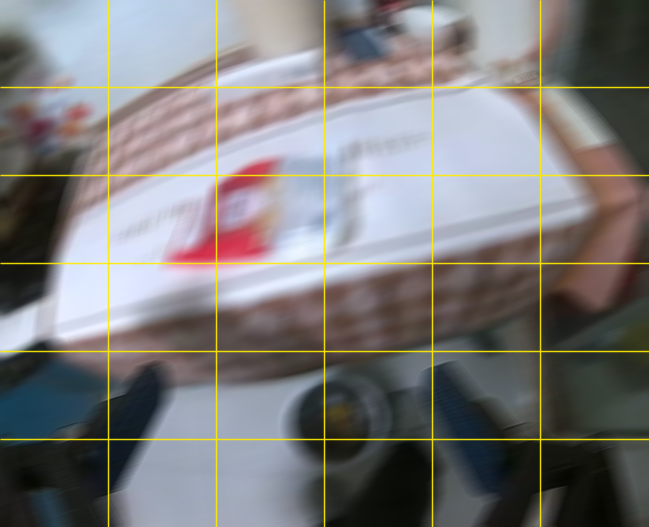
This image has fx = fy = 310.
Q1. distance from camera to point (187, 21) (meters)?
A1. 0.447 m.

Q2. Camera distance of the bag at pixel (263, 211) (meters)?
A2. 0.346 m.

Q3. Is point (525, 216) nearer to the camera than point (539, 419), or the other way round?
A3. Point (525, 216).

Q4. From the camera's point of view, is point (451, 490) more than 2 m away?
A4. No.

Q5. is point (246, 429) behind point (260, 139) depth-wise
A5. Yes.

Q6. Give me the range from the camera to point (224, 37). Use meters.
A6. 0.507 m.

